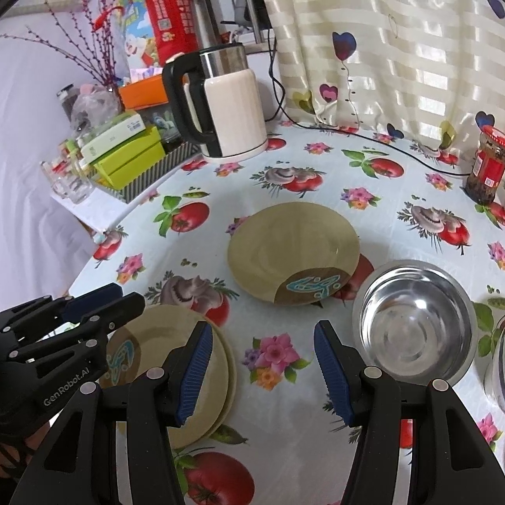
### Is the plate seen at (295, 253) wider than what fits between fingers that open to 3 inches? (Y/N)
Y.

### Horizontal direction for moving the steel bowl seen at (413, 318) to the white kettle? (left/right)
Left.

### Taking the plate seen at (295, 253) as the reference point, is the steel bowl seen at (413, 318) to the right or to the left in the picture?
Right.

